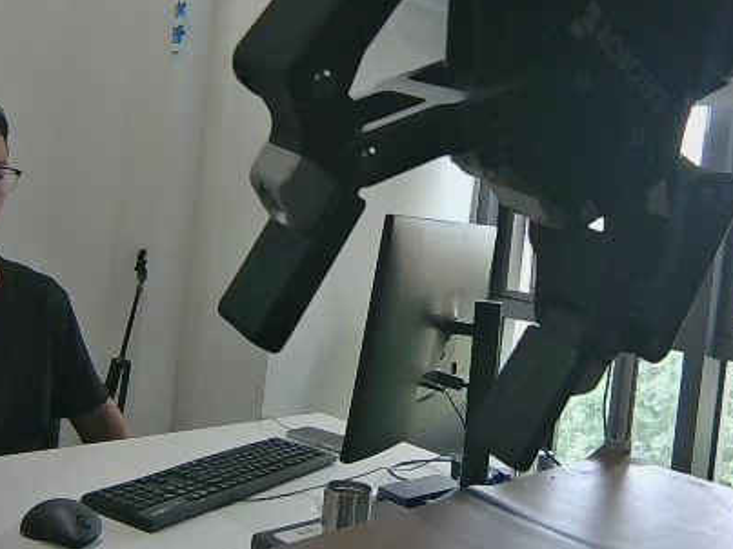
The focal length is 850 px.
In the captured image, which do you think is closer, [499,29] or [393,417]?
[499,29]

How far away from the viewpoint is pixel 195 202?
2679 mm

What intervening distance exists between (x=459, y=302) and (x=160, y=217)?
5.128 feet

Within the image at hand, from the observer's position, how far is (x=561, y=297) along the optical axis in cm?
26.4

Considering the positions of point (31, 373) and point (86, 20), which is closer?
point (31, 373)

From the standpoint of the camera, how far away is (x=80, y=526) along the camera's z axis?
1.083m

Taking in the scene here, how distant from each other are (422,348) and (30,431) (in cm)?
76.5

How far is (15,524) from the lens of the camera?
1119 millimetres

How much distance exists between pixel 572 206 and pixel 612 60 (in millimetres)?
40

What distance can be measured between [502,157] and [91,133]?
8.908 feet

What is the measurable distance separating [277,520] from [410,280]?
395 millimetres

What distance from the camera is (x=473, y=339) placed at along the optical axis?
1274 millimetres

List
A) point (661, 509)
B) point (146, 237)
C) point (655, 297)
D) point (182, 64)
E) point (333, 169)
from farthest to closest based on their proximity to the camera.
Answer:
1. point (146, 237)
2. point (182, 64)
3. point (661, 509)
4. point (655, 297)
5. point (333, 169)

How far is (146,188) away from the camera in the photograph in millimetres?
2889

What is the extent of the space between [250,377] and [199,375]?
9.07 inches

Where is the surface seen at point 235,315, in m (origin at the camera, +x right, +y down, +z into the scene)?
(-0.032, 0.010, 0.211)

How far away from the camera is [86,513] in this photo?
1.108 meters

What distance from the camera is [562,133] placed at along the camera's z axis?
214 millimetres

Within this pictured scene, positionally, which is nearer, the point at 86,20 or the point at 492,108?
the point at 492,108

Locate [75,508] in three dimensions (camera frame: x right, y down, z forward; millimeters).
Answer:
(-371, 298, 1110)

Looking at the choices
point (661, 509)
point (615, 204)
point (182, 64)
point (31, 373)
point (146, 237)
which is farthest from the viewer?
point (146, 237)

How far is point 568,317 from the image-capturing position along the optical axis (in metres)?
0.263

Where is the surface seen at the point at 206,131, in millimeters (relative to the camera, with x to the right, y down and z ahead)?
(-500, -448, 2652)
